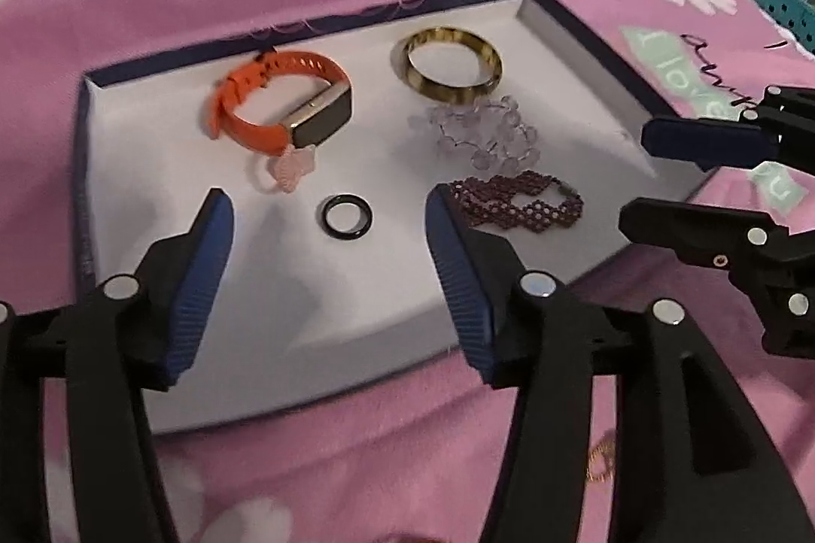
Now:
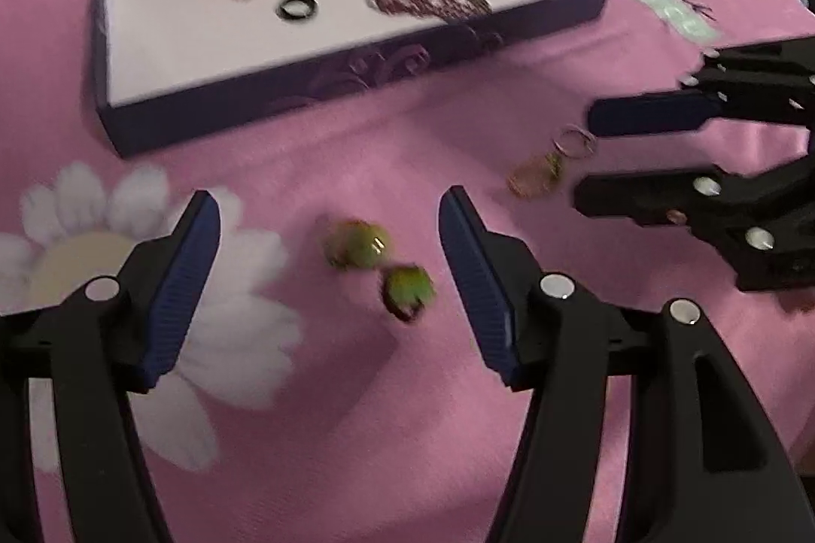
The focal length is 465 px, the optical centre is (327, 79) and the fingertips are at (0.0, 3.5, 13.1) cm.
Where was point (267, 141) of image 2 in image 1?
[318, 436]
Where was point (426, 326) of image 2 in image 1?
out of view
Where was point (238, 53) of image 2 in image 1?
[269, 281]
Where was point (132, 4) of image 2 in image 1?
[121, 164]
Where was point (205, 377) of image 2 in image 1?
out of view
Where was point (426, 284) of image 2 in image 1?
out of view
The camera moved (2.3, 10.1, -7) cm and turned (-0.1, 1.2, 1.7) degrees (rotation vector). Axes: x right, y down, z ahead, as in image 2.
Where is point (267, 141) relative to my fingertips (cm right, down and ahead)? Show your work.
In image 1: (318, 436)
Lens distortion: too large to triangulate
Estimated depth ≈ 19.8 cm
Right of the camera = (x - centre x) × depth / focal length = (267 - 327) × 19.8 / 465 = -2.6 cm
Down from the camera = (y - centre y) × depth / focal length = (141 - 79) × 19.8 / 465 = 2.6 cm
Offset = (right, down, depth) - fingertips = (-2.6, 2.6, 19.8) - (0.0, 3.5, 13.1) = (-2.6, -0.9, 6.7) cm
Between the fingers? no
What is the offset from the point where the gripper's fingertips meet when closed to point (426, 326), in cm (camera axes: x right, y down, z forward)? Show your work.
In image 1: out of view, so can't triangulate
Estimated depth ≈ 13.6 cm
Right of the camera ≈ 3.3 cm
Down from the camera ≈ 8.2 cm
Offset = (right, down, depth) - fingertips = (3.3, 8.2, 13.6) - (0.0, 3.5, 13.1) = (3.3, 4.7, 0.5) cm
Between the fingers? no
